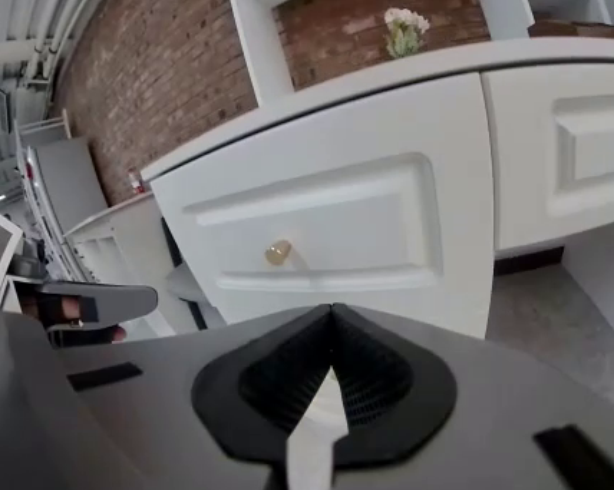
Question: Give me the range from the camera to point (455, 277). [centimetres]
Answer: 17.8 centimetres

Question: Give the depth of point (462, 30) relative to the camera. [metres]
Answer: 0.419 metres

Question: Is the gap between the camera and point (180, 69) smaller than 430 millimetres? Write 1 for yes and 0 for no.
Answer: 0

